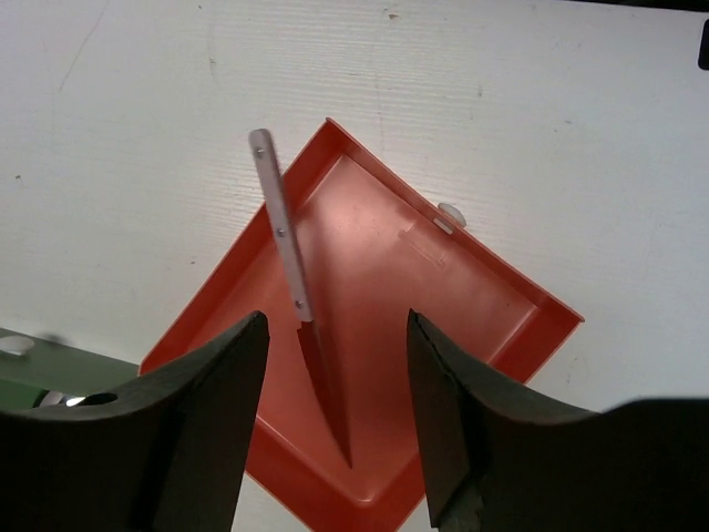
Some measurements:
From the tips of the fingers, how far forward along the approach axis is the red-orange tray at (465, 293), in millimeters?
101 mm more.

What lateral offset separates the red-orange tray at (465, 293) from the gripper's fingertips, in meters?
About 0.084 m to the right, I think.

